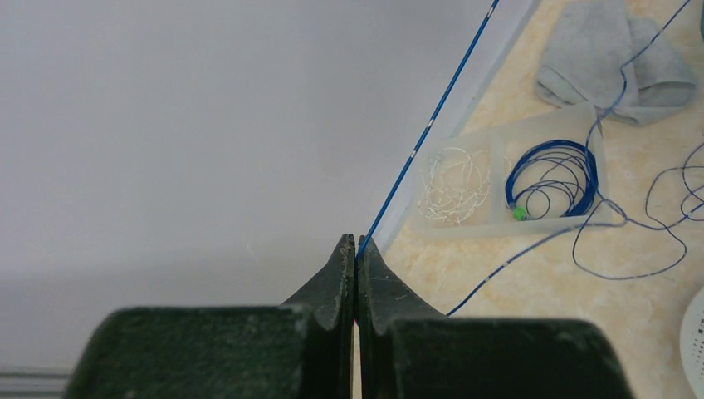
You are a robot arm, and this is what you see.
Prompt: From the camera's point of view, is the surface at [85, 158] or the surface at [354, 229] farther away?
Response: the surface at [354, 229]

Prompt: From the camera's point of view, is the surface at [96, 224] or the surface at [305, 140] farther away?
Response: the surface at [305, 140]

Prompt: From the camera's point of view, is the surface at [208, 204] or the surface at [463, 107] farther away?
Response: the surface at [463, 107]

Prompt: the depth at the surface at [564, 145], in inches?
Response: about 21.6 in

